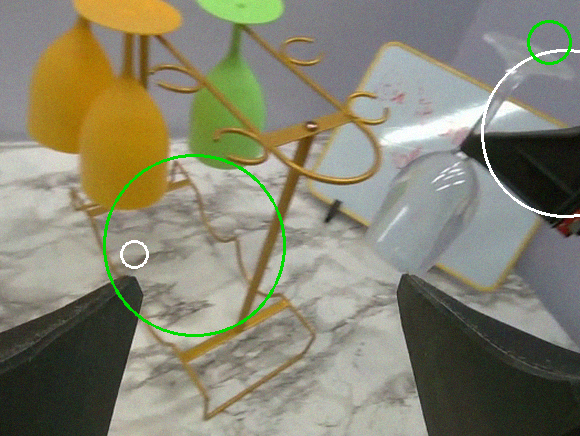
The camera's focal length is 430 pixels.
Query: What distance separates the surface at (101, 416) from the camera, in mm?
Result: That's 117 mm.
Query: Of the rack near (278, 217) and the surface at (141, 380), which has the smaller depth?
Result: That's the rack near (278, 217).
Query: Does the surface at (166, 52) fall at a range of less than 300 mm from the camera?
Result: no
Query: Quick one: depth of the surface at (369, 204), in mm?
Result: That's 712 mm.
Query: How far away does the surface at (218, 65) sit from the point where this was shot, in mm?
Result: The camera is 417 mm from the surface at (218, 65).
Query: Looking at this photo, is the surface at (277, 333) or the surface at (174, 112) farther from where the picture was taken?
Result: The surface at (174, 112) is more distant.
